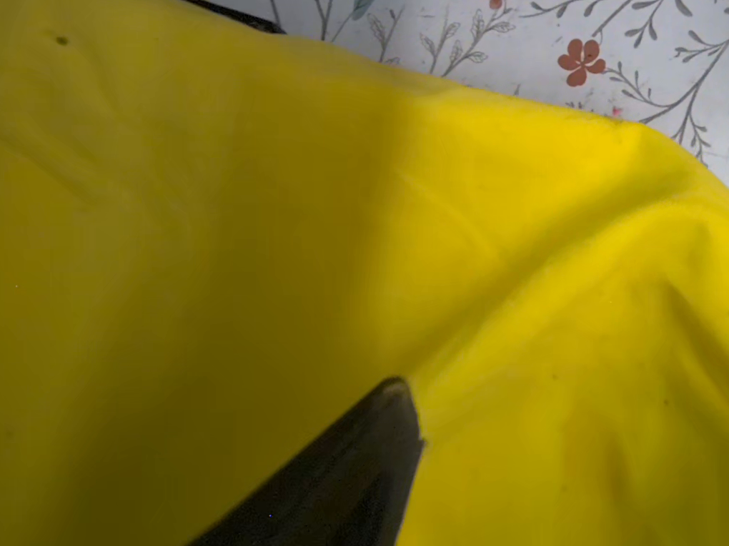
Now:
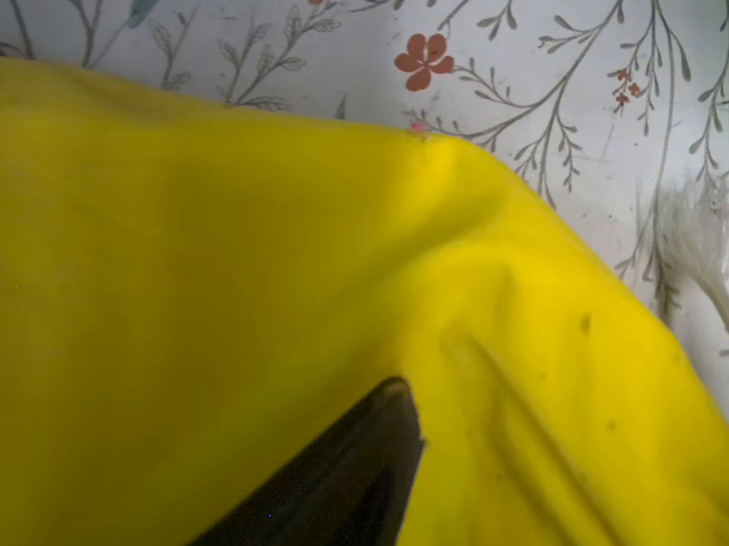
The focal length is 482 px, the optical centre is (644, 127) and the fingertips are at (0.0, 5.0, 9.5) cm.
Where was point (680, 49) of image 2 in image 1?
out of view
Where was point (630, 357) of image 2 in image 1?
out of view
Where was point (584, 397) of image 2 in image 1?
out of view
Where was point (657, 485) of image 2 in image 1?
out of view
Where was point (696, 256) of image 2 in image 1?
out of view
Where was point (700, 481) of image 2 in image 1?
out of view
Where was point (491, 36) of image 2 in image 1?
[635, 45]
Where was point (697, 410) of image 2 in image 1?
out of view
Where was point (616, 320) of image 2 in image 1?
out of view
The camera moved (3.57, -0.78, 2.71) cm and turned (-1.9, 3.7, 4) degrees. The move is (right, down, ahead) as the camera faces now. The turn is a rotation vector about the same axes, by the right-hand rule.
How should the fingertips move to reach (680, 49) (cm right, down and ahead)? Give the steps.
Match in image 1: out of view, so can't triangulate
Estimated depth ≈ 18.0 cm
Right of the camera ≈ 1.3 cm
Down from the camera ≈ -2.7 cm
Offset = (right, down, depth) - fingertips = (1.3, -2.7, 18.0) - (0.0, 5.0, 9.5) = (1.3, -7.7, 8.5) cm
Would closing now pinch that exact spot? no
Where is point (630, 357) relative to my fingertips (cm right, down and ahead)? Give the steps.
Match in image 1: out of view, so can't triangulate
Estimated depth ≈ 9.5 cm
Right of the camera ≈ -0.3 cm
Down from the camera ≈ 4.2 cm
Offset = (right, down, depth) - fingertips = (-0.3, 4.2, 9.5) - (0.0, 5.0, 9.5) = (-0.3, -0.8, 0.0) cm
Would closing now pinch that exact spot? yes
